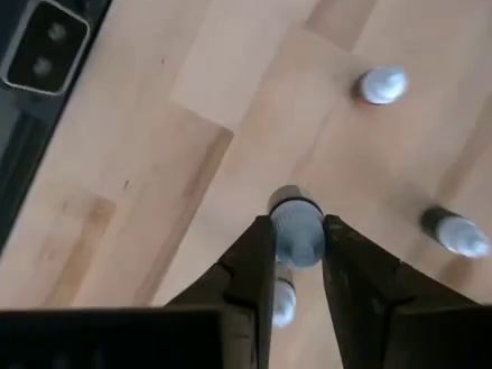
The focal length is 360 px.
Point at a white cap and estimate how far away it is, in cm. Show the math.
Position in the image: (386, 82)
Edge pixels: (360, 85), (407, 85)
Span in the image = 407 - 360 = 47 px
True span ≈ 2.2 cm
Distance from the camera = focal length · true span / span in the image = 360 · 2.2 / 47 = 16.9 cm
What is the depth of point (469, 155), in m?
0.214
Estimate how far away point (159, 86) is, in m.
0.211
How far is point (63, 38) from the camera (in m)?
0.178
